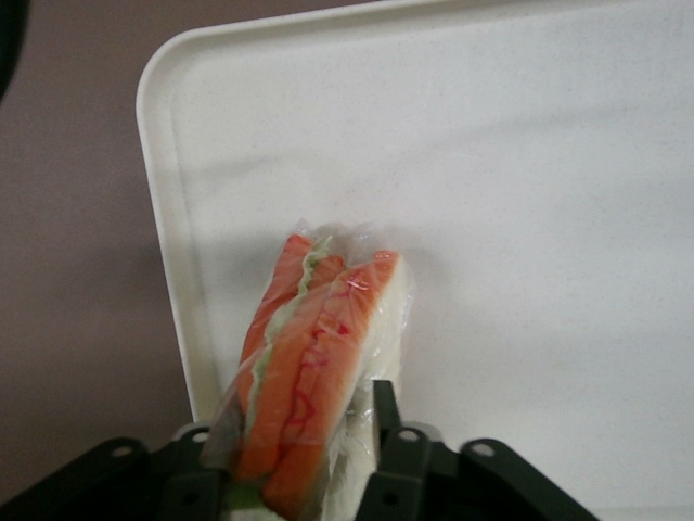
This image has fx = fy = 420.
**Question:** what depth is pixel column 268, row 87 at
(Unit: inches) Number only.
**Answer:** 7.5

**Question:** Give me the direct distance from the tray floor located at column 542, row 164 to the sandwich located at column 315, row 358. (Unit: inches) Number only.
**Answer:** 5.3

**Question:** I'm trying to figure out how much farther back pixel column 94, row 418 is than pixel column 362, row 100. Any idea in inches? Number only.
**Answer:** 1.7

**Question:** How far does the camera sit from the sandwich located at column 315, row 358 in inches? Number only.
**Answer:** 5.2

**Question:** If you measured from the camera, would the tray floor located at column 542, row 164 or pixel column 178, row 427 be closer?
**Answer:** tray floor located at column 542, row 164

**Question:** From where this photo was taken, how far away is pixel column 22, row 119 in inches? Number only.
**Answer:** 8.0

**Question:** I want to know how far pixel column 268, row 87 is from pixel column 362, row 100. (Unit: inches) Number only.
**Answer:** 1.7

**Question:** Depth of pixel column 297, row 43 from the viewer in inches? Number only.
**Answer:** 7.3

